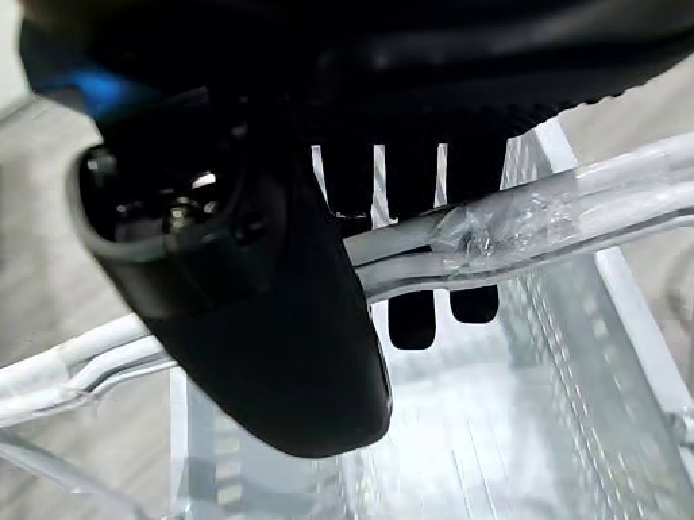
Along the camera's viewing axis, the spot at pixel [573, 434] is 0.306 m out.
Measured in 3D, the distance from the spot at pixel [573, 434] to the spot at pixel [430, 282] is 0.297 m.
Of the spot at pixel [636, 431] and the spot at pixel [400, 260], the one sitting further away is the spot at pixel [636, 431].
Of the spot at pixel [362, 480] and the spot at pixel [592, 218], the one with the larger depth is the spot at pixel [362, 480].
